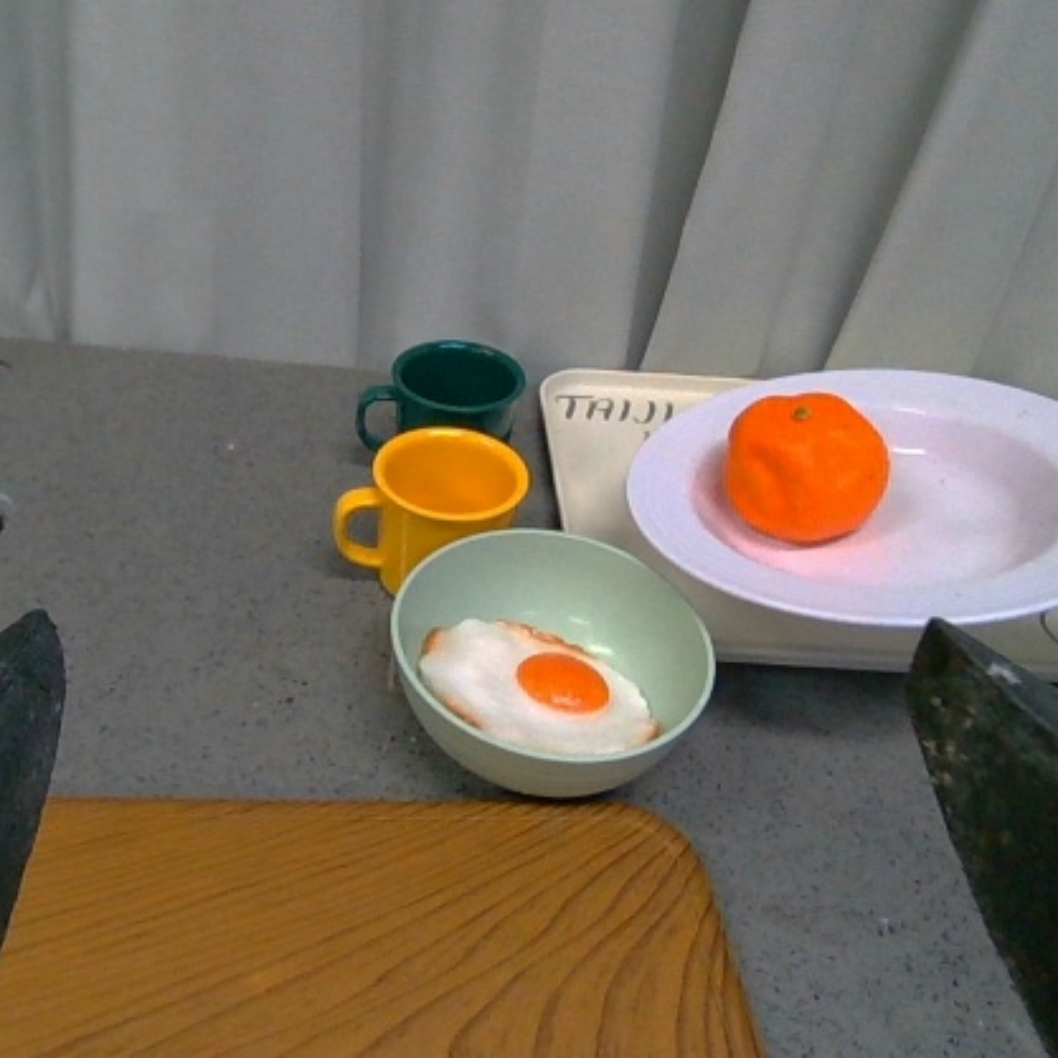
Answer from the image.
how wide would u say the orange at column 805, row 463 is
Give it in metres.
roughly 0.069 m

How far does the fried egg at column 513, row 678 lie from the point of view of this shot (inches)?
roughly 17.3 in

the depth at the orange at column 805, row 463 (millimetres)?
roughly 444 mm

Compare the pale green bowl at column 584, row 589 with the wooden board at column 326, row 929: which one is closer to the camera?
the wooden board

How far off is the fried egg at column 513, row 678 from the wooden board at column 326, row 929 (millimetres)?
roughly 134 mm

